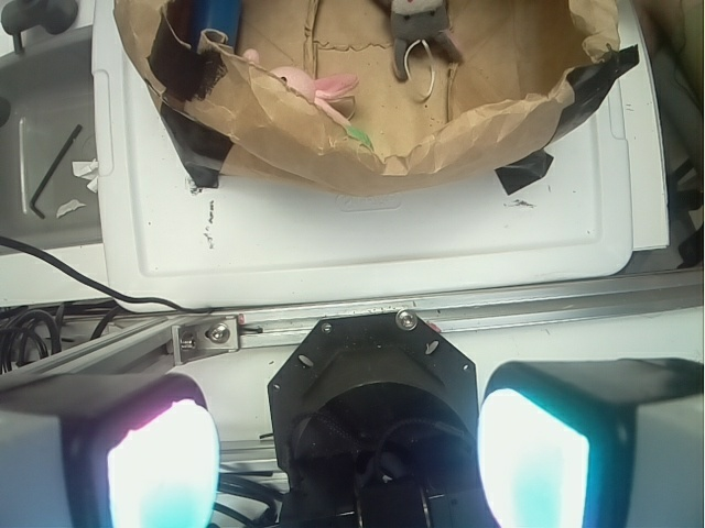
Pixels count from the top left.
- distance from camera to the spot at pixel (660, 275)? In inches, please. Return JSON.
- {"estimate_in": 12.0}
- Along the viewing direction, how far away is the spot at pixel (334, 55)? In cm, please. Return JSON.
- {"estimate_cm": 27.4}
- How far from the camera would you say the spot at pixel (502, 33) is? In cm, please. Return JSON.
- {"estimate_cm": 25.0}
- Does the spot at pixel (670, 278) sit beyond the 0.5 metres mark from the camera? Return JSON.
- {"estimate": false}
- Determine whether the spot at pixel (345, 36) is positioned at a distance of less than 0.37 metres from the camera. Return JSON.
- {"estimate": true}
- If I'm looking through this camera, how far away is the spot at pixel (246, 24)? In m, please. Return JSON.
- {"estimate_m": 0.273}
